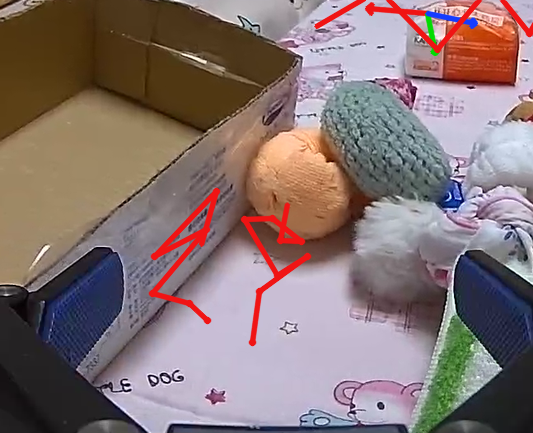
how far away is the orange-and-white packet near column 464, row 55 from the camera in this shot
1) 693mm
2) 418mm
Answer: 2) 418mm
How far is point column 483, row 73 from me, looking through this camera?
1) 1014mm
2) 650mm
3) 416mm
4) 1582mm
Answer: 3) 416mm
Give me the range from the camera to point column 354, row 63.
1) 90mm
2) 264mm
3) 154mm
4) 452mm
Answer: 4) 452mm
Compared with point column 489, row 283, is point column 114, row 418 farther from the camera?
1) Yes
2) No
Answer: 2) No
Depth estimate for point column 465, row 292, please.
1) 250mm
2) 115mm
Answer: 2) 115mm
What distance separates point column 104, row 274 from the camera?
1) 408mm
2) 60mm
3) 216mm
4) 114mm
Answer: 4) 114mm
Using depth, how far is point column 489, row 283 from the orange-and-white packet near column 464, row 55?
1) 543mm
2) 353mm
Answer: 2) 353mm
